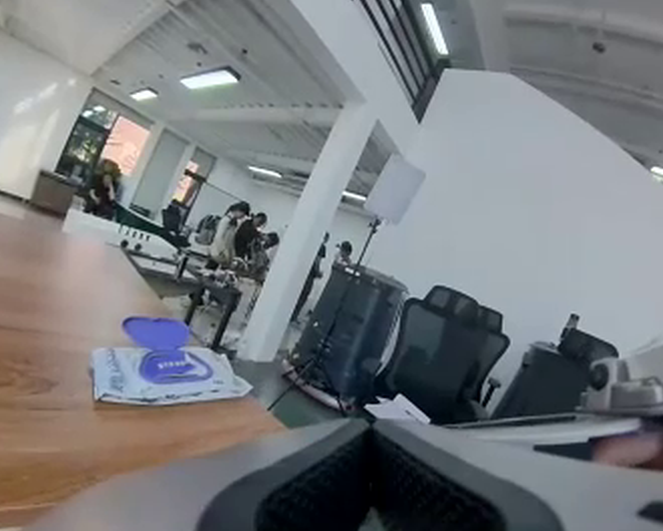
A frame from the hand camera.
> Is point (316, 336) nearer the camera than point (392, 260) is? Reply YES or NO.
YES
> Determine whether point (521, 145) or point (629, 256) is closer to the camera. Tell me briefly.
Looking at point (521, 145) and point (629, 256), what sits nearer the lens is point (629, 256).
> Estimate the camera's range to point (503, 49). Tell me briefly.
Relative to the camera, point (503, 49) sits at a depth of 3.97 m.
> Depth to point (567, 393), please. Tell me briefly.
Point (567, 393) lies at roughly 1.29 m from the camera.
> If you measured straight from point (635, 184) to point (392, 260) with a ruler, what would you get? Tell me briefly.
distance from point (635, 184) to point (392, 260) is roughly 2.48 m
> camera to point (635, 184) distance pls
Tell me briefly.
The depth of point (635, 184) is 1.93 m.
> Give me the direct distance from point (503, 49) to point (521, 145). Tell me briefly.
A straight line from point (503, 49) to point (521, 145) would be 3.03 m long.
